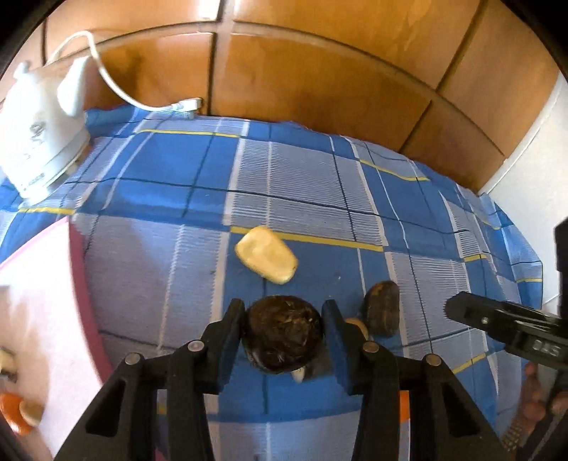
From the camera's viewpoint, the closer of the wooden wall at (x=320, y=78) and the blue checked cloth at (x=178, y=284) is the blue checked cloth.
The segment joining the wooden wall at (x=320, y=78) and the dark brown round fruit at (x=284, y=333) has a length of 35.4 cm.
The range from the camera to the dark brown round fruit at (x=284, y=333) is 9.7 cm.
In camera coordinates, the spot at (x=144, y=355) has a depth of 11.9 cm.
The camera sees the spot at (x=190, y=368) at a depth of 6.2 cm.
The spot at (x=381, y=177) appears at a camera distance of 29.9 cm.
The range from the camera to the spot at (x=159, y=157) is 21.5 cm.
